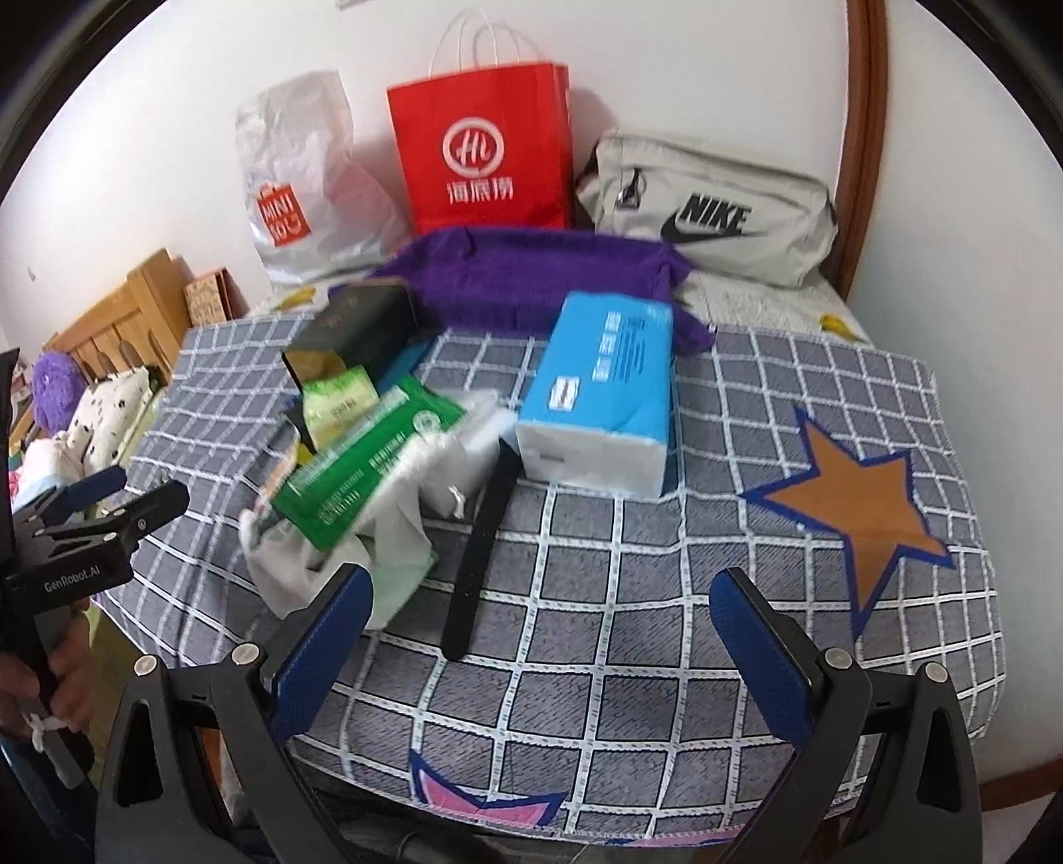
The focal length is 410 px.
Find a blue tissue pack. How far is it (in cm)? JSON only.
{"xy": [592, 427], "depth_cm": 22.4}
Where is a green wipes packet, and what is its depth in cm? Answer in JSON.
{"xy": [326, 493], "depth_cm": 21.3}
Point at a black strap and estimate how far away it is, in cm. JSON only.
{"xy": [456, 640], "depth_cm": 20.3}
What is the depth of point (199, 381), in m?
0.393
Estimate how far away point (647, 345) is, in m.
0.266
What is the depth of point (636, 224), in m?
0.457
